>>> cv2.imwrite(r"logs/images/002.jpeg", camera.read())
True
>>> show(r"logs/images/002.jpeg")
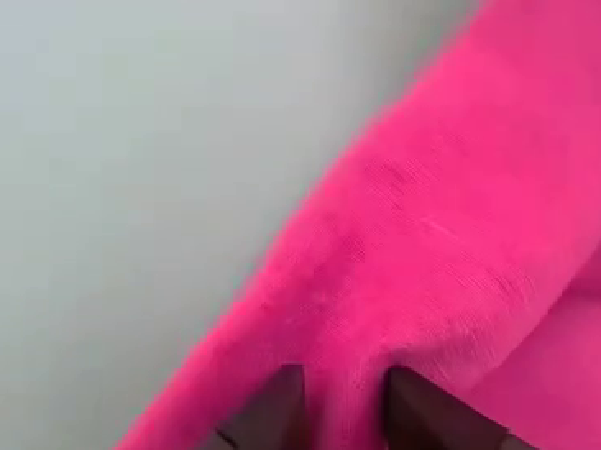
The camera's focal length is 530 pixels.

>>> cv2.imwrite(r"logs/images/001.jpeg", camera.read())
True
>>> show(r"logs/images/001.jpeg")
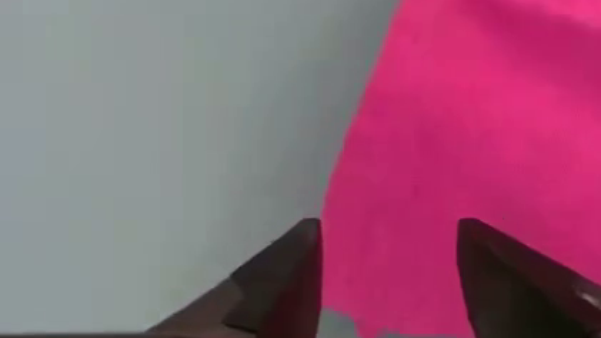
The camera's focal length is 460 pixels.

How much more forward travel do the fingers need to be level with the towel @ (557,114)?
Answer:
2 inches
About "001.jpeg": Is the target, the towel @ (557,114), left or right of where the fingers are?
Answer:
right
